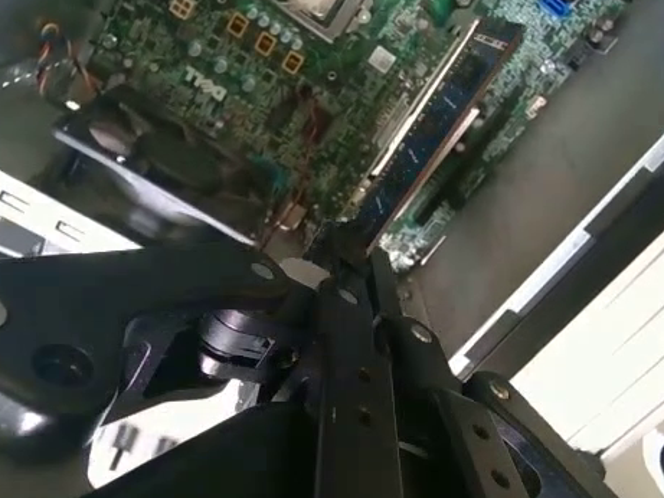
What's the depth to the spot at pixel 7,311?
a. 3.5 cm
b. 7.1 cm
b.
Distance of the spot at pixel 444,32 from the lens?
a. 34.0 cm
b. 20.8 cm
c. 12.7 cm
a.
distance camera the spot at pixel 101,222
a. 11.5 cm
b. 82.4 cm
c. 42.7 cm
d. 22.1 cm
d.
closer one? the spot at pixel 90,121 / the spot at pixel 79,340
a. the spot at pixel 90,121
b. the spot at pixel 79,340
b.
